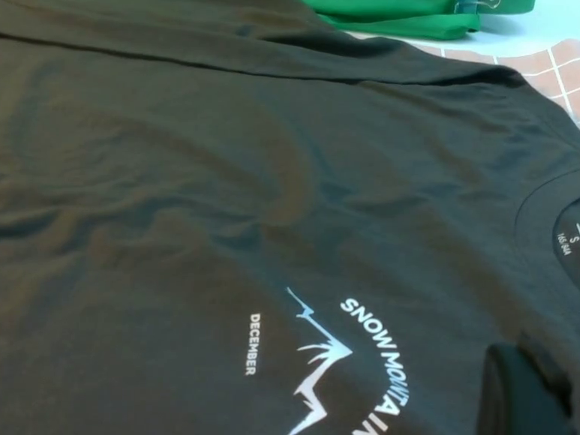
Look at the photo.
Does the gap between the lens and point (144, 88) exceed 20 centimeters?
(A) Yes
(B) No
(A)
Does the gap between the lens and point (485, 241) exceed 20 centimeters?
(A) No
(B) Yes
(B)
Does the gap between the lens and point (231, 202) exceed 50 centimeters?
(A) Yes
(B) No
(B)
